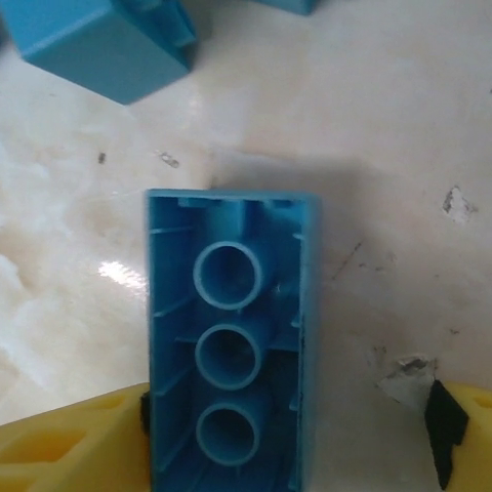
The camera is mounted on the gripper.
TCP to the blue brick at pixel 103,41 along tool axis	0.5 inches
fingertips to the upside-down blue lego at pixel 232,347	Left by 0.6 inches, up by 0.6 inches, forward by 0.1 inches
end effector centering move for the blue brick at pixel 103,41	Left by 1.4 inches, up by 3.0 inches
